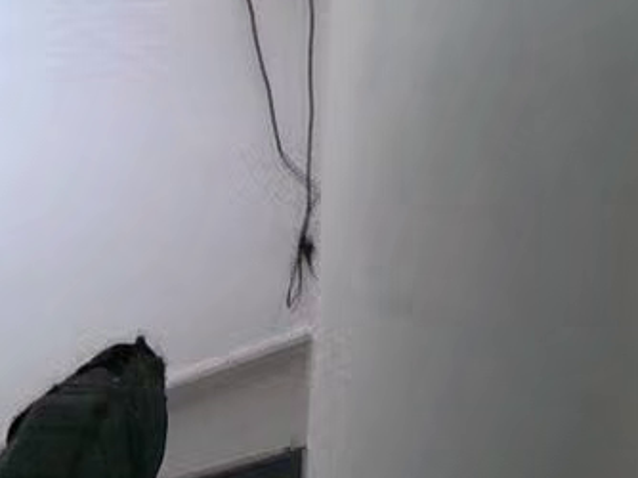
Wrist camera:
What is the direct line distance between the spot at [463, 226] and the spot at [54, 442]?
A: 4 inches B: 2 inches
B
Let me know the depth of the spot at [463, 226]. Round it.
2 inches.
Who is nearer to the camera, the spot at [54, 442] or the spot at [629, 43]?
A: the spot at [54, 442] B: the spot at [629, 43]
B
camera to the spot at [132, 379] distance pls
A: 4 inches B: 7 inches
A
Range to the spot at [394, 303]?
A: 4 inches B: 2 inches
B
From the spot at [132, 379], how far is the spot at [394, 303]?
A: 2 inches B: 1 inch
A
